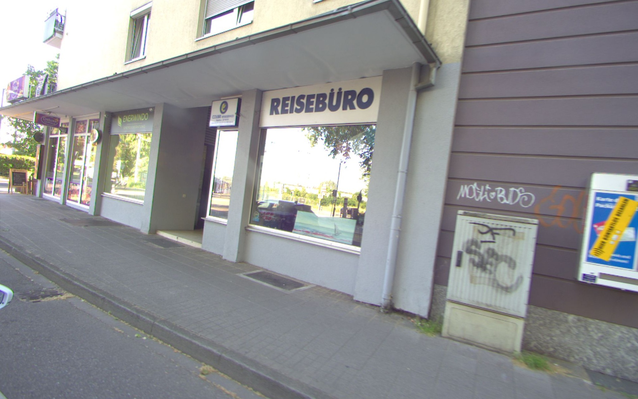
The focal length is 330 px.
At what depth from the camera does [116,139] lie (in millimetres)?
10498

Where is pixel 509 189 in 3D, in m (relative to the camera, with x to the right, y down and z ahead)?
(2.13, -0.20, 3.71)

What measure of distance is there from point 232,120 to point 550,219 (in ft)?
17.8

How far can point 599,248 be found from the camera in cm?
312

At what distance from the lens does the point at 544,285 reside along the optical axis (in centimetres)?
351

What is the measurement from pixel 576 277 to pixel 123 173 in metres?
11.9

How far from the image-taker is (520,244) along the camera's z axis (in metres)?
3.37

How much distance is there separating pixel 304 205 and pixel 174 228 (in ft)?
12.1

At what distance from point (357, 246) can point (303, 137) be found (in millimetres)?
3185

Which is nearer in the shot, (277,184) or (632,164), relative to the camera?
(632,164)

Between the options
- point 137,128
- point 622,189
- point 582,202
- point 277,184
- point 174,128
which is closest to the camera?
point 622,189

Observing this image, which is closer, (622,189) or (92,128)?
(622,189)

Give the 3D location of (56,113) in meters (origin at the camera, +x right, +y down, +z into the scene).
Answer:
(-9.46, -3.25, 11.74)

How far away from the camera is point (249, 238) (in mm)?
6186

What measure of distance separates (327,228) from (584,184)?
3.33 meters

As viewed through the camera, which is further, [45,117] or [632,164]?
[45,117]

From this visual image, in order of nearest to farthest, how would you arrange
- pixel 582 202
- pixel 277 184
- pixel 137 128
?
pixel 582 202 < pixel 277 184 < pixel 137 128

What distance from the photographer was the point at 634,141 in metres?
3.23

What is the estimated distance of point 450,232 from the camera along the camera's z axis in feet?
13.1

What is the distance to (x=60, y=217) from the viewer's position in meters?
9.23

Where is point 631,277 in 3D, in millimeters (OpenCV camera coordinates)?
(2848, 610, 2998)

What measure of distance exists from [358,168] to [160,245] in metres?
5.92

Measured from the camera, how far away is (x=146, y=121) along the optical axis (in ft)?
29.3
